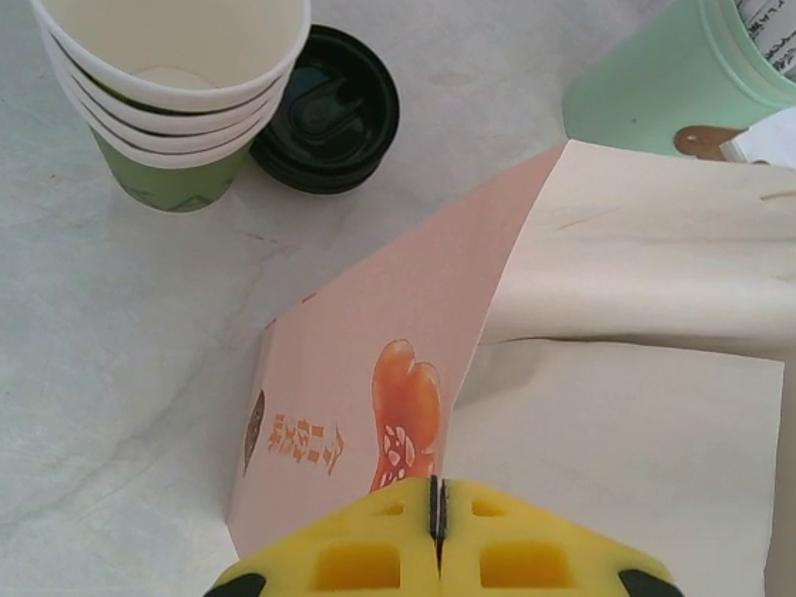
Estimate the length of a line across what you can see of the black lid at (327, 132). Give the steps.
Real size ≈ 9.3 cm
Endpoints: (298, 189), (370, 50)
Apparent size = sqrt((370 - 298)^2 + (189 - 50)^2) = 157 px
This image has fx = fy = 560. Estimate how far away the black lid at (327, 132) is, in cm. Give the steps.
Depth = focal length * real size / apparent size = 560 * 9.3 / 157 = 33.2 cm
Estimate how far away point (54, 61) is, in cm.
19.3
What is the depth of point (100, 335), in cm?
29.0
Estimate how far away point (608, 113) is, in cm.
42.0
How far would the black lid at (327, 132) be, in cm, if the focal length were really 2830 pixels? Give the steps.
Depth = focal length * real size / apparent size = 2830 * 9.3 / 157 = 167.6 cm
